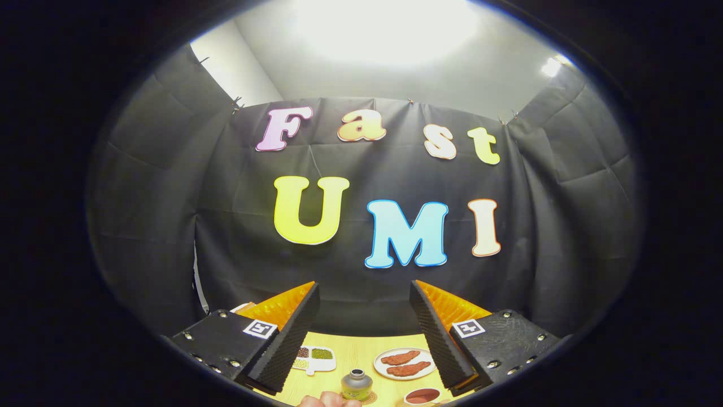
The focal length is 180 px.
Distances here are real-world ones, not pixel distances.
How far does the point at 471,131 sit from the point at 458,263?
80.7 centimetres

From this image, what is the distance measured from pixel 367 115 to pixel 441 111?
439 mm

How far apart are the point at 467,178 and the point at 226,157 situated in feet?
4.005

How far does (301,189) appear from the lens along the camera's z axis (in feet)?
2.335

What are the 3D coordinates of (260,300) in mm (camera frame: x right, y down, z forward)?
(-459, 439, 602)

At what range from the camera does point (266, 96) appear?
1.242 meters

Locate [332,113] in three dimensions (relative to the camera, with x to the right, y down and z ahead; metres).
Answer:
(-0.180, -0.573, 0.824)

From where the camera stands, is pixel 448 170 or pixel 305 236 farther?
pixel 448 170

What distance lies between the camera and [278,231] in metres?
0.666

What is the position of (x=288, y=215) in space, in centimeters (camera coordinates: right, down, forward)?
(-31.3, 2.0, 68.4)

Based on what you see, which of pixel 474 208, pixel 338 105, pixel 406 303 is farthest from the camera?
pixel 338 105

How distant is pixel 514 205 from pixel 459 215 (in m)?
0.375

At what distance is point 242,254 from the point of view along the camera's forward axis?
637mm

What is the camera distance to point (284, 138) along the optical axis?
2.557 ft

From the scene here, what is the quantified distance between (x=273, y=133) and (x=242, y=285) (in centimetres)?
84.8

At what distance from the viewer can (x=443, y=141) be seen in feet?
2.653

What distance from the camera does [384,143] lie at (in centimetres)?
78.3

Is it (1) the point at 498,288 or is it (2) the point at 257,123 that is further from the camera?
(2) the point at 257,123

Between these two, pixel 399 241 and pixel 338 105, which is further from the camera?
pixel 338 105

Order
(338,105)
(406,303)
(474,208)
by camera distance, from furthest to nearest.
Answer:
(338,105), (474,208), (406,303)

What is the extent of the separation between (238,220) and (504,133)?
160.2 cm

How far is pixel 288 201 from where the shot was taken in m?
0.697

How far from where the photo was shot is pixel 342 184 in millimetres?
724
